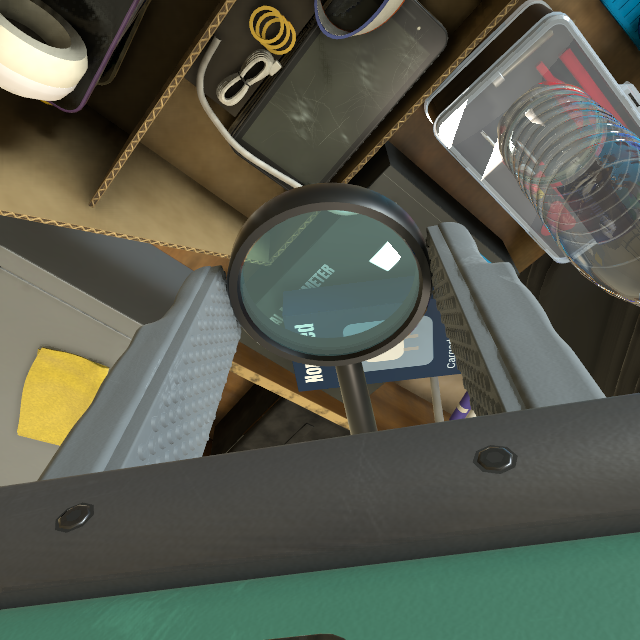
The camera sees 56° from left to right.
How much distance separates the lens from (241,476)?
0.241 feet

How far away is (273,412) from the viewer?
1.429m

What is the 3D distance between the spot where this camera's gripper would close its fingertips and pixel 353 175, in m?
0.246

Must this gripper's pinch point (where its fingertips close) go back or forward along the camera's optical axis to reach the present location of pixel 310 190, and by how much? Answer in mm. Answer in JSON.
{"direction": "back", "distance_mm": 19}

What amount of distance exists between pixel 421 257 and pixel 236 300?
0.185ft

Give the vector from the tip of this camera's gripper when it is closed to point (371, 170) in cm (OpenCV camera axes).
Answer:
(3.3, -9.4, 23.8)

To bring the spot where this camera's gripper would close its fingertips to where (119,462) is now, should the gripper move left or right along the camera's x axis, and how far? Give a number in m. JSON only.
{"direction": "left", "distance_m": 0.037}

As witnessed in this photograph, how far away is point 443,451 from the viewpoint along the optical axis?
70mm

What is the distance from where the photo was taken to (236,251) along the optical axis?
0.171 metres

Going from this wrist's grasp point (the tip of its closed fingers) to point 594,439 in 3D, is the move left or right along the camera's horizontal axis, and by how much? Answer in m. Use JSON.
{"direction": "right", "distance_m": 0.028}

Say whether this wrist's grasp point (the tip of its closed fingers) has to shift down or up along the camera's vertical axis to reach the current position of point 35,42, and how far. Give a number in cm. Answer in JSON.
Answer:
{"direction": "up", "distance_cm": 11.6}

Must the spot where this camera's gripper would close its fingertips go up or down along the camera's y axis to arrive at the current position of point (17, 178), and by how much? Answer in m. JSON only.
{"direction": "up", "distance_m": 0.064}

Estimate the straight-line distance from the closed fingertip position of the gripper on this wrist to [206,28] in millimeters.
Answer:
189

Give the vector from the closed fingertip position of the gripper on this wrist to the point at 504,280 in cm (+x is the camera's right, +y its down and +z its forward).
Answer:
(3.8, 0.3, -5.3)

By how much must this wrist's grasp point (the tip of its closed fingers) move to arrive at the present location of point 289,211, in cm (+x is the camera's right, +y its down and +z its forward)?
(-1.1, -1.8, -2.2)

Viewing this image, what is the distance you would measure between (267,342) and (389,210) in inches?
2.30

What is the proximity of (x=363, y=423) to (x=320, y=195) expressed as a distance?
0.091 metres

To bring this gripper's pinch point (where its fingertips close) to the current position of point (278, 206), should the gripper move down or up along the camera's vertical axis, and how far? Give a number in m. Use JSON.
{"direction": "up", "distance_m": 0.019}

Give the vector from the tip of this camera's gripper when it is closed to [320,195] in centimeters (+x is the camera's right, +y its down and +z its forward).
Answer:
(-0.3, -2.2, -2.2)

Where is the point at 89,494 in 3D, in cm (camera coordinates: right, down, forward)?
(-2.9, 2.2, 7.6)
